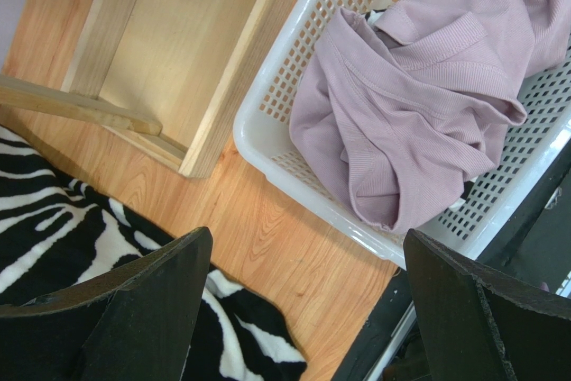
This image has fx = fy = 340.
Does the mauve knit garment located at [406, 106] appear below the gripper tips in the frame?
no

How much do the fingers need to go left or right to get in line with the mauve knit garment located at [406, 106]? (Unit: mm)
83 millimeters to the right

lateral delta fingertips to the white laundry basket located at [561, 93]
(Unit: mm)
225 millimeters to the right

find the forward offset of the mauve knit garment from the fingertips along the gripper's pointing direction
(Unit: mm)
about 166 millimeters

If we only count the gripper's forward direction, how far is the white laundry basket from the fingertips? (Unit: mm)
about 184 millimeters

